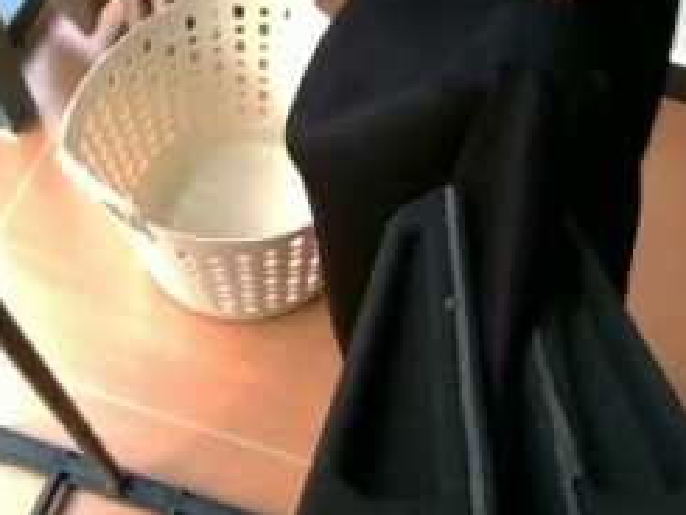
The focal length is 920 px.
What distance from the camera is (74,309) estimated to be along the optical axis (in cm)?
139.3

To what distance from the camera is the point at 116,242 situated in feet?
4.75

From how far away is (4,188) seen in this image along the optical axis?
4.905ft

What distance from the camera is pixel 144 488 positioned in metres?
1.24

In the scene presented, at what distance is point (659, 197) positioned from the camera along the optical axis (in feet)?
4.93

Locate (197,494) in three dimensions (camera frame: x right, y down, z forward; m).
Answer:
(-0.197, 0.322, 1.254)

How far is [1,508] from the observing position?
123.3 centimetres

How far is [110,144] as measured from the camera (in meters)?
1.27

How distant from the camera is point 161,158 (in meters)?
1.39

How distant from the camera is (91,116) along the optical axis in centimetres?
120.3

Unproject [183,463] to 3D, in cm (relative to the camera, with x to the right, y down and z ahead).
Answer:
(-21.9, 28.5, 127.6)

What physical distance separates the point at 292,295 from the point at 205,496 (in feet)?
0.98

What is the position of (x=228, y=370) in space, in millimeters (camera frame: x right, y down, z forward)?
(-166, 165, 1343)
